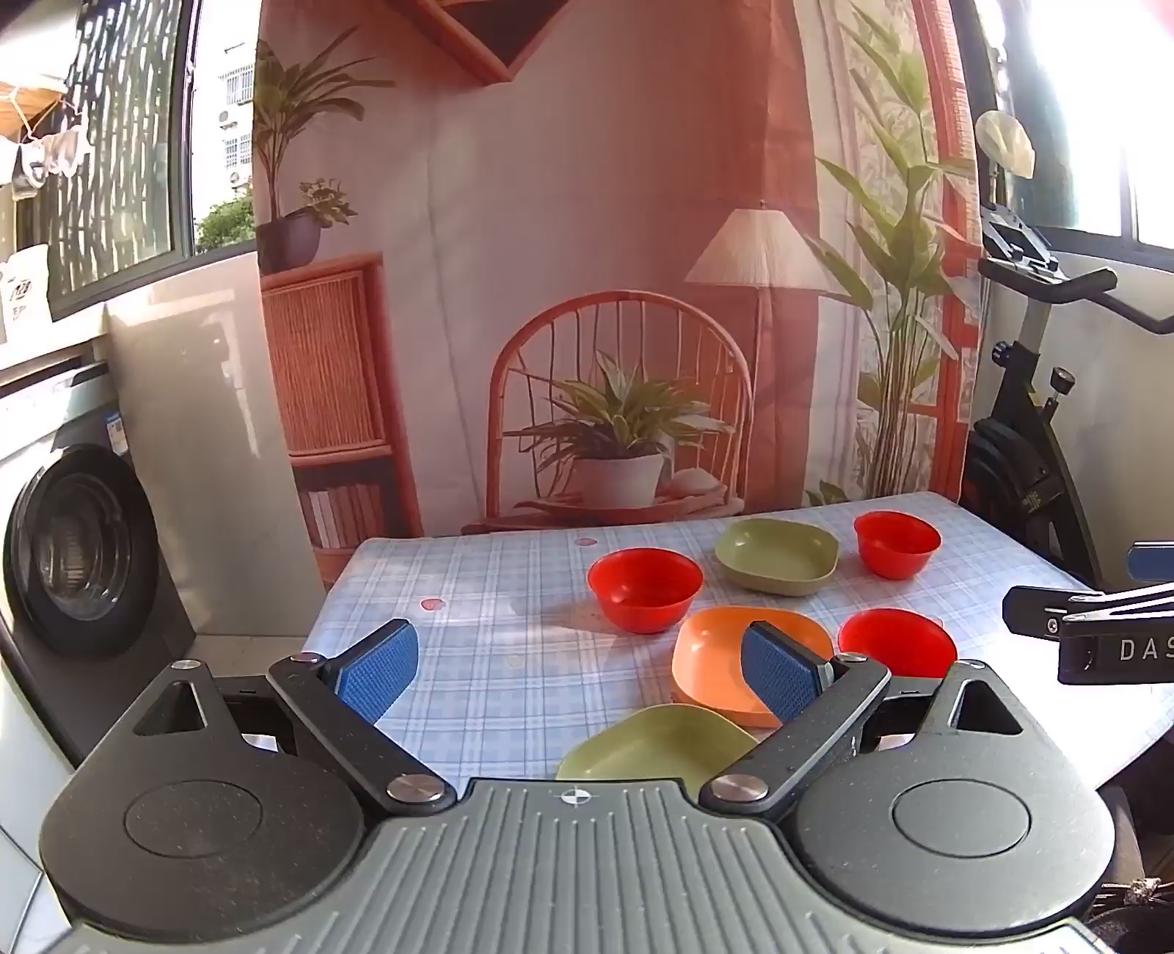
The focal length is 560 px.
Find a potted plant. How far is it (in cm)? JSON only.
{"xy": [617, 432], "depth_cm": 78.4}
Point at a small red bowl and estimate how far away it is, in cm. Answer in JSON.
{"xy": [646, 588], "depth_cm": 56.6}
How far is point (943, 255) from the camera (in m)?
0.702
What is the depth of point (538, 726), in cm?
41.5
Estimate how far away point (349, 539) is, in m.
0.808
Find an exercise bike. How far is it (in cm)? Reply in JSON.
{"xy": [1017, 481], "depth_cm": 79.4}
